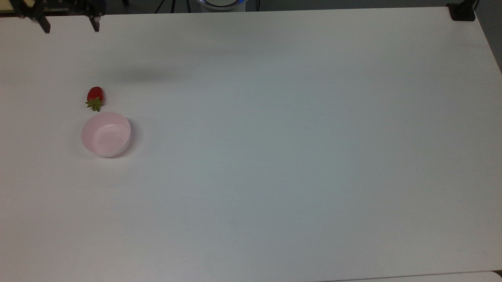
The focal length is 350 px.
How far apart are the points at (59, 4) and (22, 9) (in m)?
0.083
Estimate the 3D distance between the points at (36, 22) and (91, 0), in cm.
13.0
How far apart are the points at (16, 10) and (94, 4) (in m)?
0.136
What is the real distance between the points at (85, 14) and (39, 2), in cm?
7.2
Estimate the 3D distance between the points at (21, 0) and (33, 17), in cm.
3.1
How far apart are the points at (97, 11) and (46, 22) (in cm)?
11.8
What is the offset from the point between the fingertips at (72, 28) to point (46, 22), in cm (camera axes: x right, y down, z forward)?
-4.1, -0.6, -1.6
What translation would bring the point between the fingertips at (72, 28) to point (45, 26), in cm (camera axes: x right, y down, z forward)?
-4.1, 0.1, -2.0
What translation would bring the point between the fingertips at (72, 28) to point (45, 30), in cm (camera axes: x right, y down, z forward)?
-4.2, 0.9, -1.9
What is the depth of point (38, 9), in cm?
60.4
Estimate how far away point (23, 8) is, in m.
0.624
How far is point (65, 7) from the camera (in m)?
0.615
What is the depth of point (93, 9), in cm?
63.8
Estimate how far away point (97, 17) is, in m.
0.661
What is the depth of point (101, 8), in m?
0.627
